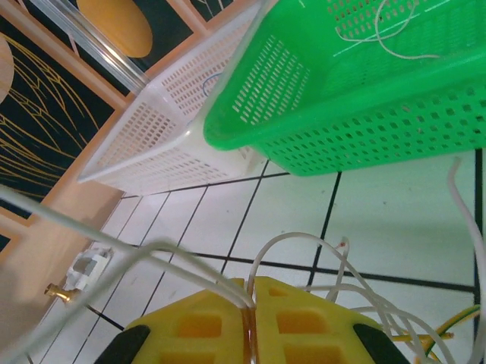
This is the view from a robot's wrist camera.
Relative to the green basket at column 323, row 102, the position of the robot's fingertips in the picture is lower.
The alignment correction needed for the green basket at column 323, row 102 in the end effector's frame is 1.7 inches to the right and 1.5 inches up.
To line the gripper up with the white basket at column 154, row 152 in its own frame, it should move 3.6 inches to the left and 1.3 inches down.
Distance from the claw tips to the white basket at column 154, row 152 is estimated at 9.4 inches.
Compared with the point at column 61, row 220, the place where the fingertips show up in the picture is lower.
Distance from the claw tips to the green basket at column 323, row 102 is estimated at 4.6 inches.
